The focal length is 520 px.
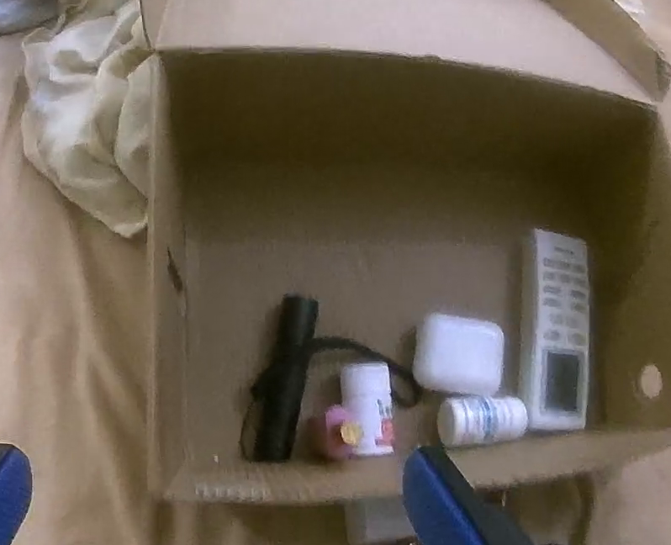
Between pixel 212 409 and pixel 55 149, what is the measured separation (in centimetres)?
20.0

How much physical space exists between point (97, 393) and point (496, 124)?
0.888 ft

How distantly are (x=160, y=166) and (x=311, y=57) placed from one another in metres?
0.083

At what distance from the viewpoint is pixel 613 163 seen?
0.305 m

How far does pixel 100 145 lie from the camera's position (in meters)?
0.295

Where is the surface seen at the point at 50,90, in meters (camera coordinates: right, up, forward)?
(-0.198, 0.137, 0.317)

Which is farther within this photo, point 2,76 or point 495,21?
point 2,76

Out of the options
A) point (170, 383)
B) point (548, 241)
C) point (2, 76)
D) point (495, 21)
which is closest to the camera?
point (170, 383)

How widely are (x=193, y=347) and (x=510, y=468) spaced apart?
0.175 meters

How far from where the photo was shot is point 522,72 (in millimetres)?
236

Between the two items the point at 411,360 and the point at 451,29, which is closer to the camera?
the point at 451,29

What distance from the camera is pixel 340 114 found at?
0.268 m

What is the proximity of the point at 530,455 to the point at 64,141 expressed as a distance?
333mm

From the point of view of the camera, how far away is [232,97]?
0.791 feet

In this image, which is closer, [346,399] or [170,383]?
[170,383]

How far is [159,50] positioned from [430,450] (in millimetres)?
189

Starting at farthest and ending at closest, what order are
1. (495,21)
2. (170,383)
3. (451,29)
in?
(495,21), (451,29), (170,383)

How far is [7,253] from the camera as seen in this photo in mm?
285

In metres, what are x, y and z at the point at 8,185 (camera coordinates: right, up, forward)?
(-0.227, 0.066, 0.311)

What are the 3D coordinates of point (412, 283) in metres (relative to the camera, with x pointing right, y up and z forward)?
(0.046, -0.006, 0.308)

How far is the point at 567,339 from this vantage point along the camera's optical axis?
11.84 inches

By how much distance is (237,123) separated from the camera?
0.868 ft

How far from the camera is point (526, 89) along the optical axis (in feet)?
0.809
